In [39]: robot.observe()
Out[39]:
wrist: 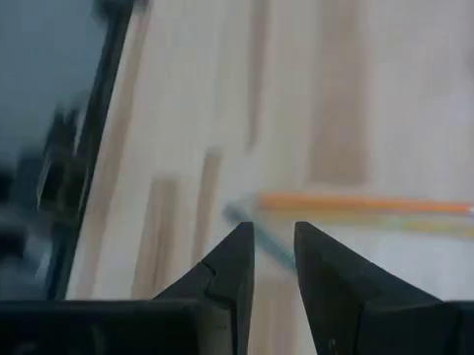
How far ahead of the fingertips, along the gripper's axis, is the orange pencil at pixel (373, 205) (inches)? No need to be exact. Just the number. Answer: 5
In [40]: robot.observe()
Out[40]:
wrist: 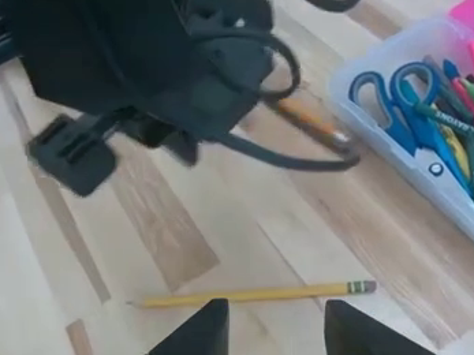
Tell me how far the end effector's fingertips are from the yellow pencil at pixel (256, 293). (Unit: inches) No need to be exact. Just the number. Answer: 9
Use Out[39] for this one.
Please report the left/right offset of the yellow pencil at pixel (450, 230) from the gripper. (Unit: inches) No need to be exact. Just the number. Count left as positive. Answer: -6
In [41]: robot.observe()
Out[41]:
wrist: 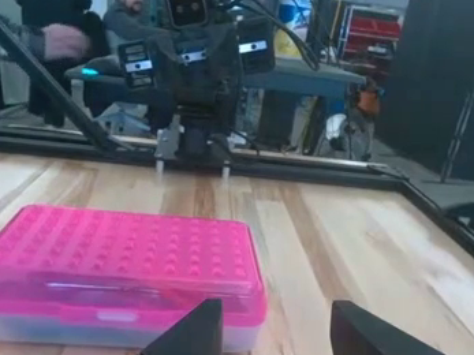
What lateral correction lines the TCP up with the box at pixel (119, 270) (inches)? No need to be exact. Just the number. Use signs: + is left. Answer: +4
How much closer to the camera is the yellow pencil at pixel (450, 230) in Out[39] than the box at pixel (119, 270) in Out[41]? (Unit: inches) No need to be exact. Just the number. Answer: 3
